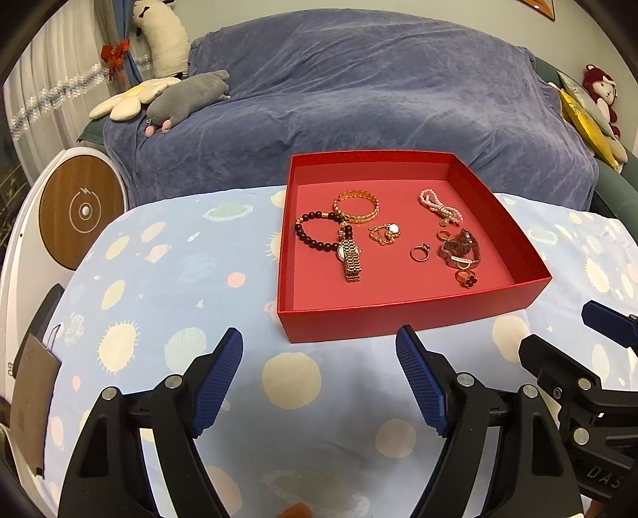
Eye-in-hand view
1. Okay, the spot at pixel (349, 418) versus the spot at pixel (211, 320): which one's closer to the camera?
The spot at pixel (349, 418) is nearer.
2. Okay, the spot at pixel (255, 293) versus the spot at pixel (499, 295): which one's closer to the camera?
The spot at pixel (499, 295) is nearer.
3. Okay, the spot at pixel (367, 246) versus the spot at pixel (481, 384): which one's closer to the camera?
The spot at pixel (481, 384) is nearer.
4. Between the spot at pixel (456, 366) and the spot at pixel (367, 246), what's the distance? Use centimeters. A rough figure will do.
My estimate is 15 cm.
